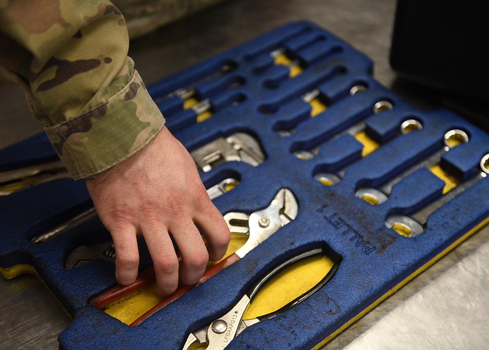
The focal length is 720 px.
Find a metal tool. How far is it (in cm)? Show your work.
Position in the image: (235, 223)
Edge pixels: (97, 307), (297, 204)
Size in pixels = sqrt((297 - 97)^2 + (307 - 204)^2) = 225 px
Physical size ≈ 22.1 cm
Depth = focal length * physical size / size in pixels = 720 * 22.1 / 225 = 70.7 cm
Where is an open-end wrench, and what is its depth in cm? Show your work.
Position in the image: (424, 163)
Edge pixels: (363, 199), (465, 133)
Size in pixels = sqrt((465 - 363)^2 + (199 - 133)^2) = 121 px
Physical size ≈ 13.0 cm
Depth = focal length * physical size / size in pixels = 720 * 13.0 / 121 = 77.4 cm
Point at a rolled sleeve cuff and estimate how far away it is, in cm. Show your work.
Position in the image: (107, 132)
Edge pixels: (61, 159), (154, 102)
Size in pixels = sqrt((154 - 61)^2 + (159 - 102)^2) = 109 px
Physical size ≈ 9.2 cm
Depth = focal length * physical size / size in pixels = 720 * 9.2 / 109 = 60.8 cm
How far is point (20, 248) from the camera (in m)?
0.687
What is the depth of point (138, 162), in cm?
62.2
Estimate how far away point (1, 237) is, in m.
0.696
